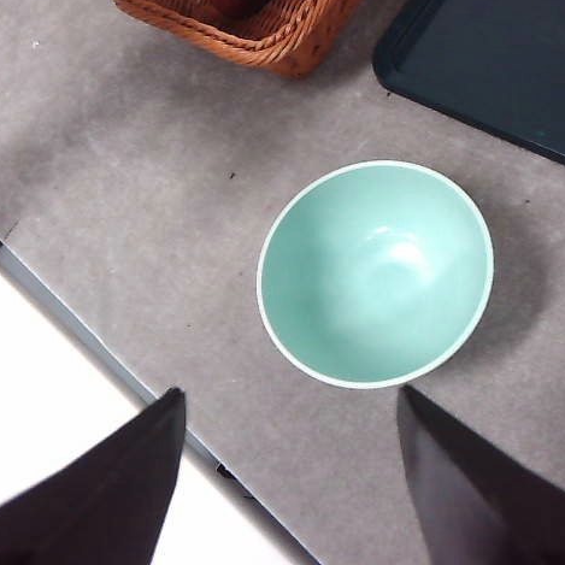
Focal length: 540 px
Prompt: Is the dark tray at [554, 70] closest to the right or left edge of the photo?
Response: right

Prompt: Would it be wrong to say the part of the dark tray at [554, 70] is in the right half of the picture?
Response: no

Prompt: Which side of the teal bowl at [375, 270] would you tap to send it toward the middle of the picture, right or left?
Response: right

